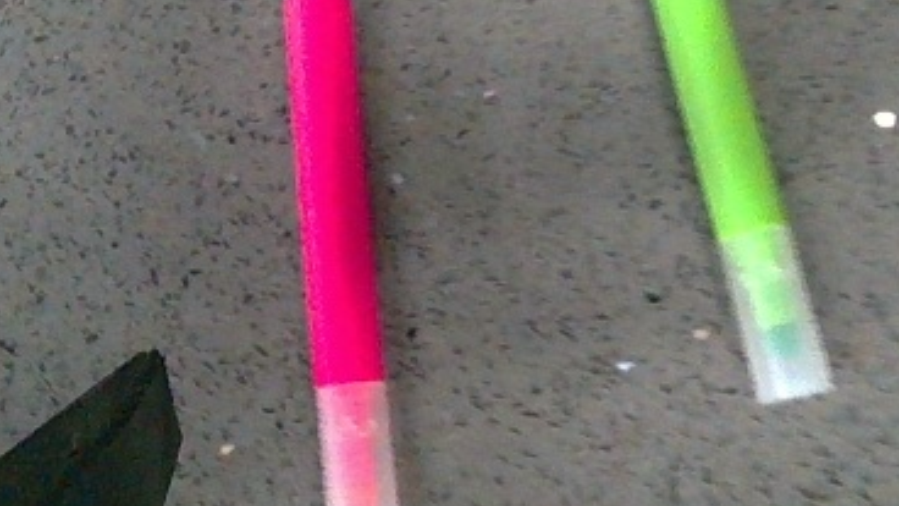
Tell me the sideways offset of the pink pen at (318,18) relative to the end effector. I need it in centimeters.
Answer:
left: 4.4cm
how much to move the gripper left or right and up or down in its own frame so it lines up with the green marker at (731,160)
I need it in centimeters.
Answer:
right: 4.6cm, down: 3.2cm
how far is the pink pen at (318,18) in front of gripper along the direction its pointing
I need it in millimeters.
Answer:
134mm
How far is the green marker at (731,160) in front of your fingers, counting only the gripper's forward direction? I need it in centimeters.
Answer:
10.3cm
